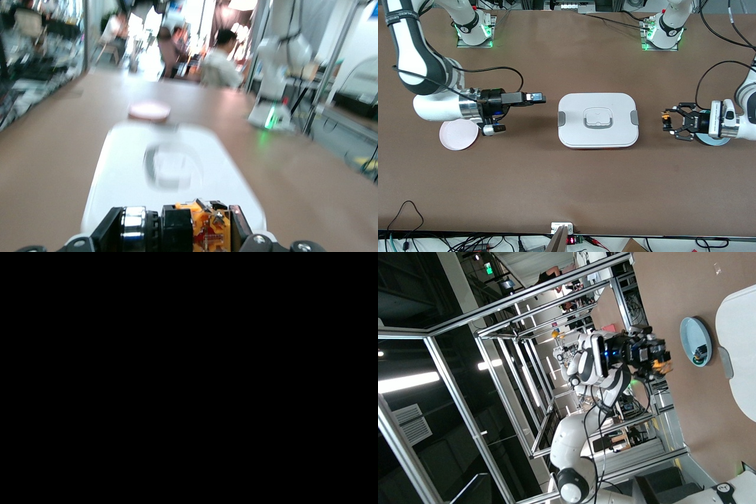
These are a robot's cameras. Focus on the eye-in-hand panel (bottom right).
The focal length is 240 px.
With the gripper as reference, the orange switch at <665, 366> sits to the right.
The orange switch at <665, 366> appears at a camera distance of 524 millimeters.
